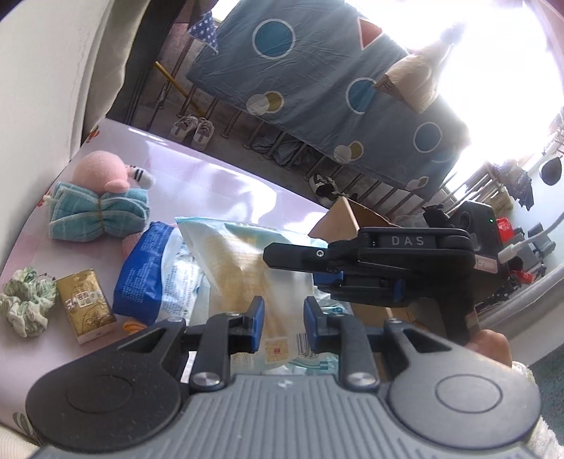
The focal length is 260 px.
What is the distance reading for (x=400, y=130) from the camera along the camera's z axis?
1.398 m

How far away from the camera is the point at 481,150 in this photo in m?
1.485

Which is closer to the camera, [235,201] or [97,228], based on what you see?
[97,228]

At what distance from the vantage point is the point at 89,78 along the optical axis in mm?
247

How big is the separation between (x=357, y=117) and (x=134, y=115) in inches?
45.41

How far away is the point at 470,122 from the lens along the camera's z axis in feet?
4.299

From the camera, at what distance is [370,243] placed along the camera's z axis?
152mm

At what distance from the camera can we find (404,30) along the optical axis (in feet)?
3.229

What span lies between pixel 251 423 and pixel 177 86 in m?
1.534

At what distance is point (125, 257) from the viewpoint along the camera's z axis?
0.299 m

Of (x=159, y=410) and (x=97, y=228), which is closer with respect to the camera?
(x=159, y=410)

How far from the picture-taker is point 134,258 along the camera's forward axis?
0.239 meters

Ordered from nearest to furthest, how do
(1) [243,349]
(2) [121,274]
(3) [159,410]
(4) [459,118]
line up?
(3) [159,410] → (1) [243,349] → (2) [121,274] → (4) [459,118]

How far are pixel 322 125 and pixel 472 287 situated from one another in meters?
1.413

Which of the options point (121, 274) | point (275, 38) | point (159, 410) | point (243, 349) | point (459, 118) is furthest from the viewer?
point (459, 118)

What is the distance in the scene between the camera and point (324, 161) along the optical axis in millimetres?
1630

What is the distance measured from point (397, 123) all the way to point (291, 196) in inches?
45.83

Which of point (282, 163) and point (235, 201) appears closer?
point (235, 201)

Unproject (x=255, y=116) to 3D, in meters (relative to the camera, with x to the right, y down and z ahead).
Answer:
(-0.163, -0.674, 1.335)

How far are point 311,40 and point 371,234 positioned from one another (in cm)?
133.1

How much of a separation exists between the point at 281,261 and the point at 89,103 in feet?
1.445

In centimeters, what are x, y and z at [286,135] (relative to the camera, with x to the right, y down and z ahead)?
(1.0, -62.3, 150.3)

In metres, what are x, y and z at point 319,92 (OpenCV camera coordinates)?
(0.187, -0.786, 1.250)
